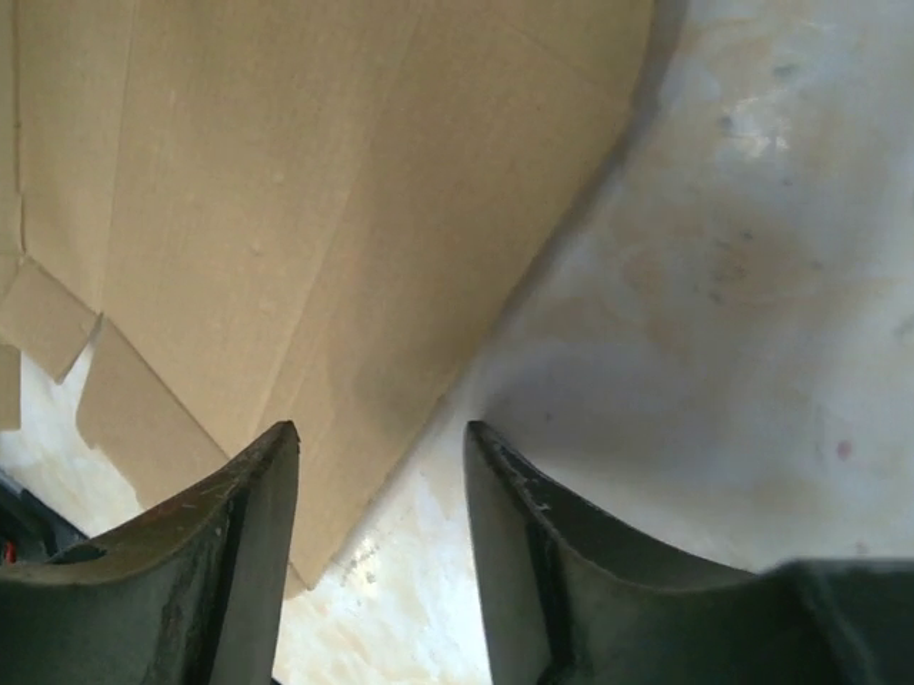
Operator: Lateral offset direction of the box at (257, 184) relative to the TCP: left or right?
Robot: Left
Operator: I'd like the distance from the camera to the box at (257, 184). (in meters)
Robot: 0.171 metres
